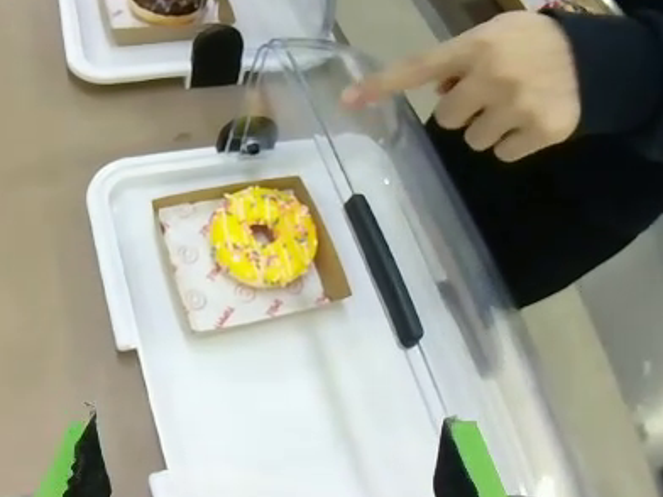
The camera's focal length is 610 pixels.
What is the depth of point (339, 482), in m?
0.464
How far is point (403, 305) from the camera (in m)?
0.322
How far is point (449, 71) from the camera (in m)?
0.340
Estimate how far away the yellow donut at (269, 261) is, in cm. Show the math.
Real size ≈ 9.1 cm
Edge pixels: (210, 236), (315, 236)
Size in the image = 315 - 210 = 105 px
Depth = focal length · real size / size in the image = 610 · 9.1 / 105 = 52.9 cm
